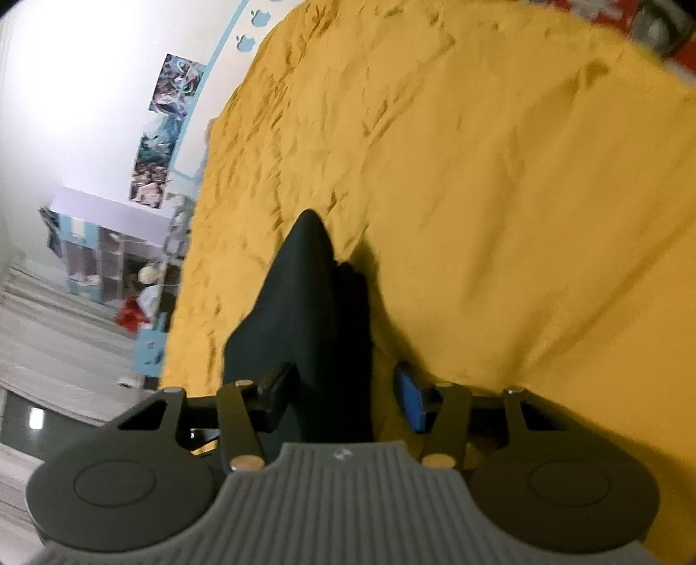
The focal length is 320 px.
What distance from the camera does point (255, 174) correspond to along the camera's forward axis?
79.8 centimetres

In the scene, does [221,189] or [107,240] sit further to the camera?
[107,240]

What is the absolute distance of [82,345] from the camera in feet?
8.796

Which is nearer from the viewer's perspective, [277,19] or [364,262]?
[364,262]

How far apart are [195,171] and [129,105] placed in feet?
2.541

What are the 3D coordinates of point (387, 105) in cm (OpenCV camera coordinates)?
(3.2, -15.6, 23.6)

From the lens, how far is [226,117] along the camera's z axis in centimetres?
142.7

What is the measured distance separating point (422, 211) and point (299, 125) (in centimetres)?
46.4

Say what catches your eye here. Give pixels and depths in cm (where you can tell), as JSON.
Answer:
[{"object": "yellow bedcover", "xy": [479, 196], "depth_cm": 13.0}, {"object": "pants", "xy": [305, 313]}]

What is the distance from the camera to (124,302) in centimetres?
307.6

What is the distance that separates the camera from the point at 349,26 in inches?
19.86

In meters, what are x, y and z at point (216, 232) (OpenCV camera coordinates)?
(-0.558, -0.258, 1.285)

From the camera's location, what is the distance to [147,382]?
2460 millimetres

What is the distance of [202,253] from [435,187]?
1413 millimetres

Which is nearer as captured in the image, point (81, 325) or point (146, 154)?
point (146, 154)

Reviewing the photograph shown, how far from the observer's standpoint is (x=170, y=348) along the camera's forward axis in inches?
49.42

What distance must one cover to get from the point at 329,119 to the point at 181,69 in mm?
1982

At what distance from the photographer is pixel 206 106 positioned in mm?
1745
